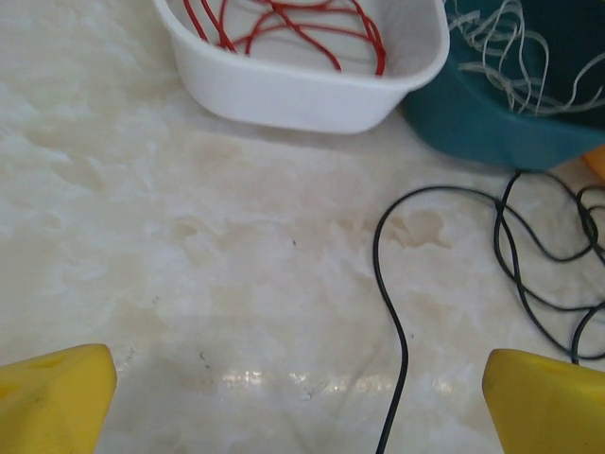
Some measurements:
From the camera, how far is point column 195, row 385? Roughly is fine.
7 inches
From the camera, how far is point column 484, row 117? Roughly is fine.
9 inches
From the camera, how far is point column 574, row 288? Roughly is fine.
10 inches
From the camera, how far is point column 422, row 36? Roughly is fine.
9 inches
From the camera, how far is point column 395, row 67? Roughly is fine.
10 inches
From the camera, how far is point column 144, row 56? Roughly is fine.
9 inches
